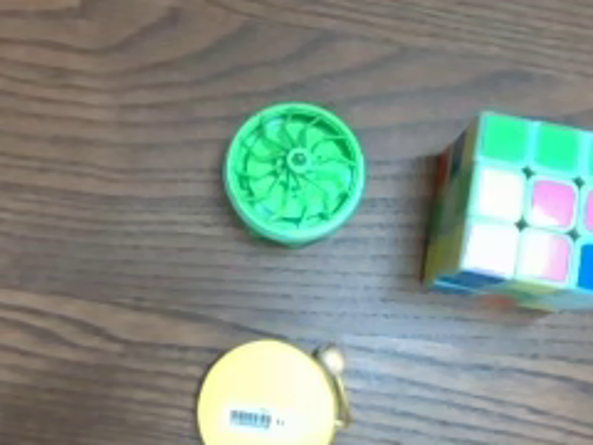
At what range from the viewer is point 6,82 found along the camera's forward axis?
0.32m

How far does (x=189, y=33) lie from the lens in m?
0.33

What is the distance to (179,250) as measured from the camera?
30.9 centimetres

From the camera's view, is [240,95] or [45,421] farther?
[240,95]

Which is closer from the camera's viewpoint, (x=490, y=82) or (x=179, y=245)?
(x=179, y=245)

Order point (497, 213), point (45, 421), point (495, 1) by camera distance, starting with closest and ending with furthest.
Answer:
point (497, 213) < point (45, 421) < point (495, 1)

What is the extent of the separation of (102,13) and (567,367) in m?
0.23

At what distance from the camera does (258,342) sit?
0.29 m

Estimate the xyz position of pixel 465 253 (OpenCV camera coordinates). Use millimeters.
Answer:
(56, 10, 260)

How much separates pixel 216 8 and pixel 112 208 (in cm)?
9.1

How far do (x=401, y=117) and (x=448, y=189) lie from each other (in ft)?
0.14

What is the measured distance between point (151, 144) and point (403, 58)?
10.8cm

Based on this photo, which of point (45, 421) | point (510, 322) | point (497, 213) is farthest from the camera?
point (510, 322)

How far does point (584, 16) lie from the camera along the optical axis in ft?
1.12

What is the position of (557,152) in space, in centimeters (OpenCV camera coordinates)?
(8.9, -2.4, 26.9)

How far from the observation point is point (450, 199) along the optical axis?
291 mm

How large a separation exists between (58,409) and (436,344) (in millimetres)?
143

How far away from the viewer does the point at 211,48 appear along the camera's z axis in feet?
1.07

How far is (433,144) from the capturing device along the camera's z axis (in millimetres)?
325

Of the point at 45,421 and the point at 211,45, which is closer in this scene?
the point at 45,421

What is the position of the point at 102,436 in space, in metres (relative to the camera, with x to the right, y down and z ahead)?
(-0.070, 0.078, 0.293)

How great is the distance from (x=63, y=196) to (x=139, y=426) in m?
0.09

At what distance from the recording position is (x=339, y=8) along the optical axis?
0.33m
